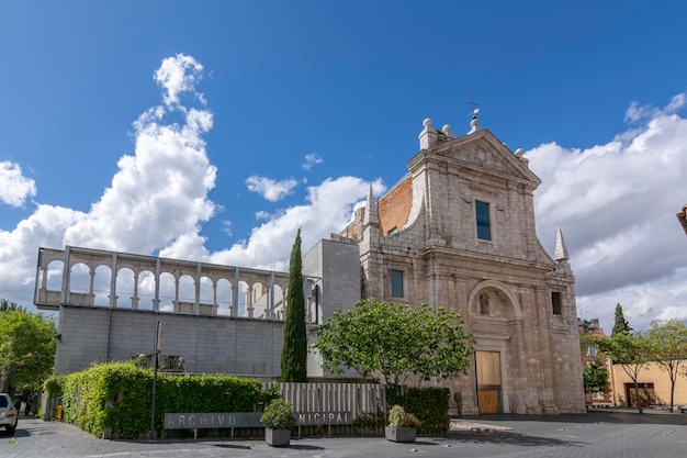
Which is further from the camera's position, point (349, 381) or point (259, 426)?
point (349, 381)

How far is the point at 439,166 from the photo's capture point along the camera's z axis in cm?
3600

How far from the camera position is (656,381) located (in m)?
53.8

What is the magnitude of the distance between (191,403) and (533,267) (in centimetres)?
2622

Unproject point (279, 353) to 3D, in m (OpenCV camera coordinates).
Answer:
(-3.39, 6.54, 29.42)

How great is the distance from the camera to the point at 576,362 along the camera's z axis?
38.4 meters

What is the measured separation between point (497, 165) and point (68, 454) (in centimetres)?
3221

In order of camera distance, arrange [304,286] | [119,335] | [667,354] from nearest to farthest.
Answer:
[119,335], [304,286], [667,354]

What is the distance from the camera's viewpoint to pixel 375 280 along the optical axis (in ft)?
107

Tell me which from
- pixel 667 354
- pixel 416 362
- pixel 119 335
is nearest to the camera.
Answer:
pixel 416 362

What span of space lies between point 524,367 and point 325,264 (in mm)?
14555

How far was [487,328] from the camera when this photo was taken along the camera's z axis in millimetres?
35500

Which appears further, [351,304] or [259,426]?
[351,304]

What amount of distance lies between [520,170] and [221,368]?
966 inches

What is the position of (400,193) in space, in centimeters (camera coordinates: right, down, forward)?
(405, -251, 3994)

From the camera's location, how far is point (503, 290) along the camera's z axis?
3591 cm

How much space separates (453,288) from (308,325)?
9.42m

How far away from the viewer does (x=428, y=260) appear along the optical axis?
34.1 meters

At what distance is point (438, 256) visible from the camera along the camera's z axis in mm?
33594

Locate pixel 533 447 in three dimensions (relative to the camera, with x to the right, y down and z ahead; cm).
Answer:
(624, 715, 1828)

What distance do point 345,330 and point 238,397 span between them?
17.4 ft

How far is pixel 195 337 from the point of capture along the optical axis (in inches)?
1093
